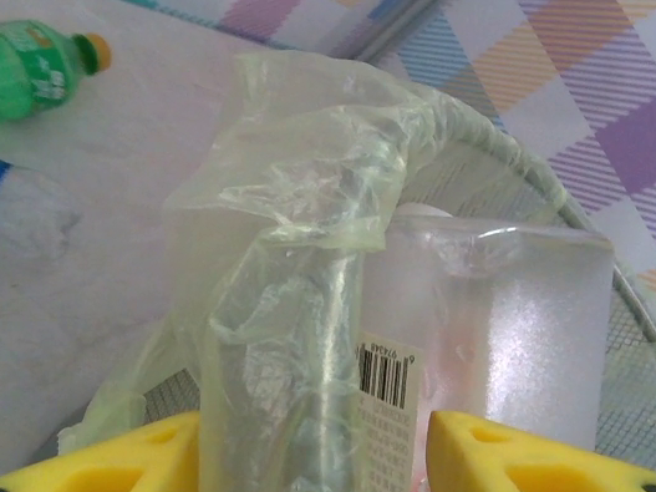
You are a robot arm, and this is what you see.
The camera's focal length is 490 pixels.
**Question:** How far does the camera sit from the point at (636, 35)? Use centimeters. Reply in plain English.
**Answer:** The distance between the lens and the point at (636, 35) is 56.9 cm.

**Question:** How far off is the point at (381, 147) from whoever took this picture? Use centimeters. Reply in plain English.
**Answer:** The range from the camera to the point at (381, 147) is 10.8 cm.

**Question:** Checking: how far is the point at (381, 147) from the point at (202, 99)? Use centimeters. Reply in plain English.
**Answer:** Straight-line distance, the point at (381, 147) to the point at (202, 99): 45.3 cm.

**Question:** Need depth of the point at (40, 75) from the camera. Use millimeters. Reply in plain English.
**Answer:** The point at (40, 75) appears at a camera distance of 328 mm.

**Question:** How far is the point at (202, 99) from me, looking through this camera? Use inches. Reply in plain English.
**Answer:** From the lens, the point at (202, 99) is about 20.3 in away.

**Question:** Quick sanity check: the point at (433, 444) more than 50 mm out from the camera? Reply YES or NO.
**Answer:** YES.

